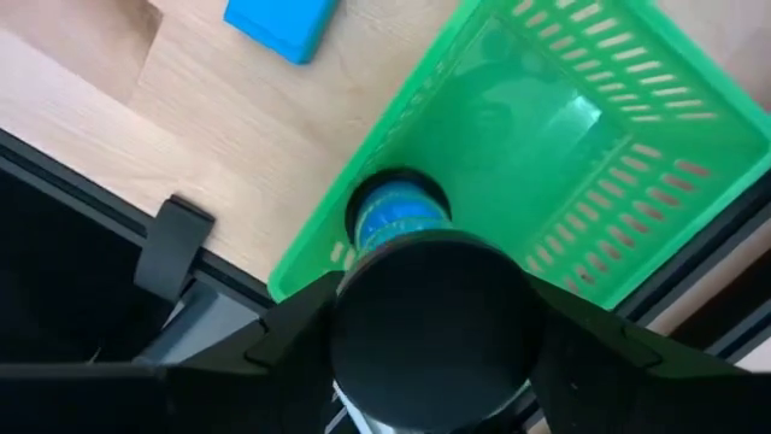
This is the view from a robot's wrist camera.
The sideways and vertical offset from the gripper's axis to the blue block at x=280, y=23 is 2.1 inches to the left and 2.9 inches up.
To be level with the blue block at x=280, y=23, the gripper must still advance 3.1 inches.
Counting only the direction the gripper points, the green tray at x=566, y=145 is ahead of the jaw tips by 3.6 inches.
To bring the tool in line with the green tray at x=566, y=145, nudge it right.
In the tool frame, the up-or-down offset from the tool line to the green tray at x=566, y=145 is 0.9 inches up.
